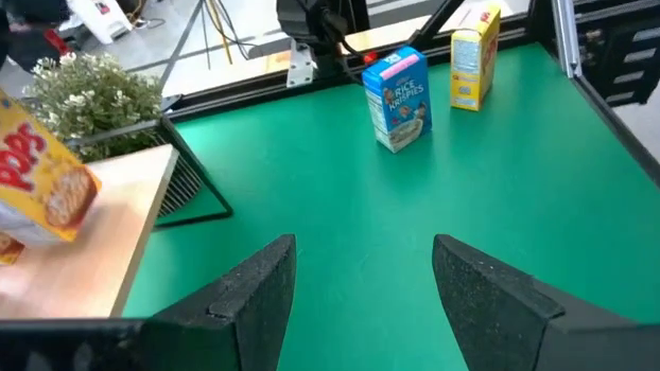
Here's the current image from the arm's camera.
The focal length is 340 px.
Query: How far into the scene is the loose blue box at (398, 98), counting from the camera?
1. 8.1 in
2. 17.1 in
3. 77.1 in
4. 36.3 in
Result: 2
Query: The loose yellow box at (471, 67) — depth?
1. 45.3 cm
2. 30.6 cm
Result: 1
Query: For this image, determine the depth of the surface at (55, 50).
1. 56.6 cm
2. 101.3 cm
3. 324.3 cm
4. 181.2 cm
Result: 3
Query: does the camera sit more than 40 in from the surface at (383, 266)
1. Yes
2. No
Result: 2
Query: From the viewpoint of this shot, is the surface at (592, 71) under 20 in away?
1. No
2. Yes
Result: 1
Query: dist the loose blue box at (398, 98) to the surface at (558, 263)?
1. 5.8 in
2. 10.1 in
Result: 2
